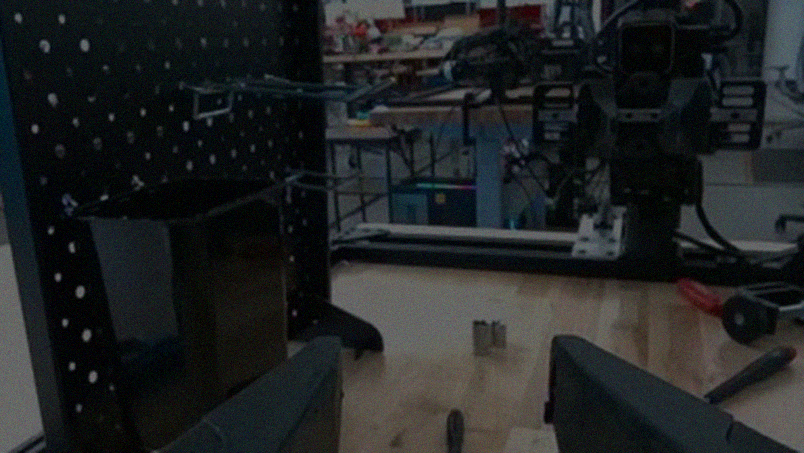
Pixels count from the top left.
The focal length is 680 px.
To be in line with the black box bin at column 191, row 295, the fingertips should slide 0.105 m left.
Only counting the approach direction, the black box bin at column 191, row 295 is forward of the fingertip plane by 0.193 m.
